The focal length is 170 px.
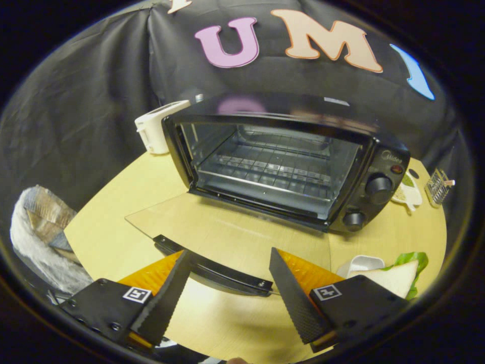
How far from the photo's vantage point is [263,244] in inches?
10.09

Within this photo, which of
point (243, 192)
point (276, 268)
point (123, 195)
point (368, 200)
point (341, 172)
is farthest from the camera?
point (123, 195)

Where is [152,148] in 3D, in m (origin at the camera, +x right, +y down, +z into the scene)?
(-0.310, -0.138, 0.504)

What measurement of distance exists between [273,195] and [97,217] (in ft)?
1.572

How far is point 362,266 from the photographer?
18.4cm

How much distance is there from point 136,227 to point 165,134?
0.238 m

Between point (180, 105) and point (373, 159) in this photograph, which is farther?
point (180, 105)

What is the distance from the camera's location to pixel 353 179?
6.67 inches

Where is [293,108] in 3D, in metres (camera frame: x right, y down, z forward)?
(0.068, -0.110, 0.191)

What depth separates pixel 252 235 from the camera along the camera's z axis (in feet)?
0.894

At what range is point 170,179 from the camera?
410 millimetres

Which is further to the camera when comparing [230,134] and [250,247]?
[230,134]

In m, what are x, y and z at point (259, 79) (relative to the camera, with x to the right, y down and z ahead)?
(0.075, -0.478, 0.549)

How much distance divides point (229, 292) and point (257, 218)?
6.28 inches

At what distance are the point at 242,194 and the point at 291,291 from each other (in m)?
0.222

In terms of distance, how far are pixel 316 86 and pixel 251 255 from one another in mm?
640

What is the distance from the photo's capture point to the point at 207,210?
0.321 metres

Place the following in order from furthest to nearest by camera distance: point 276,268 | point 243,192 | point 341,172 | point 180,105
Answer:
point 180,105
point 243,192
point 341,172
point 276,268

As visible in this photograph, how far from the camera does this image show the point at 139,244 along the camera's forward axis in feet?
0.888

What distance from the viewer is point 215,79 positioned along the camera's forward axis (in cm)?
61.3

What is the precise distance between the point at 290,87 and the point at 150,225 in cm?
68.4

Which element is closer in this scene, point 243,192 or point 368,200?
point 368,200

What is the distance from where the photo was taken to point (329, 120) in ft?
0.507
